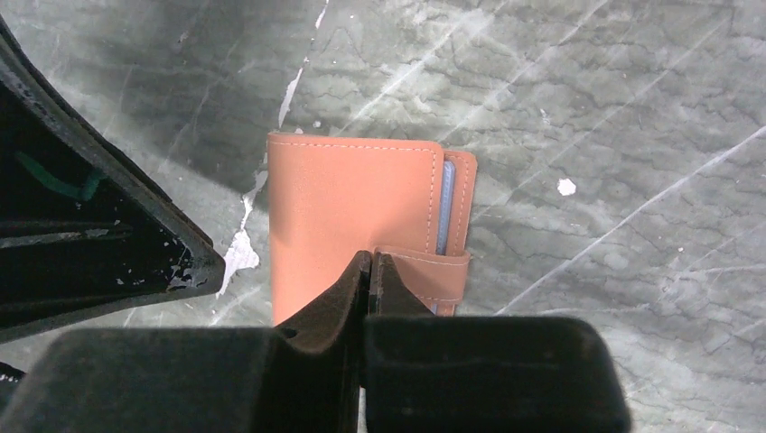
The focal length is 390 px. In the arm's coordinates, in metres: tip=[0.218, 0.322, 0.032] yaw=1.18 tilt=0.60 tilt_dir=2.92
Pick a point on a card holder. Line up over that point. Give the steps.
Card holder: pixel (355, 187)
Going straight down, the gripper lands at: (378, 254)
Offset right in the picture ≈ -0.009 m
Offset up in the picture ≈ 0.028 m
Picture right, in the arm's axes = (cos(yaw), sin(yaw)) = (cos(1.18), sin(1.18)) = (0.381, 0.925)
Picture up, in the arm's axes = (-sin(yaw), cos(yaw)) = (-0.925, 0.381)
Move = offset right * picture right + offset up * picture up = -0.009 * (0.381, 0.925) + 0.028 * (-0.925, 0.381) = (-0.029, 0.002) m
New position = tip + move = (0.218, 0.322) + (-0.029, 0.002) = (0.189, 0.324) m
Length of the move = sqrt((-0.029)^2 + 0.002^2) = 0.029 m
Already lined up (within 0.02 m)? 0.029 >= 0.02, so no
